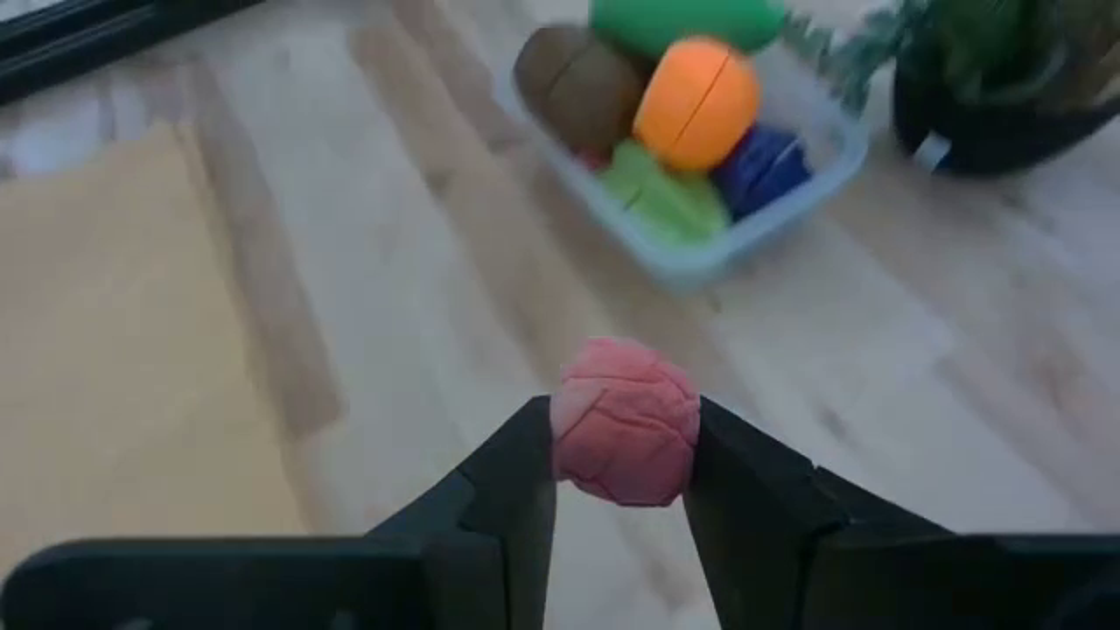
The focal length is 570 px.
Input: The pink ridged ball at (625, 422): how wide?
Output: 2.4 cm.
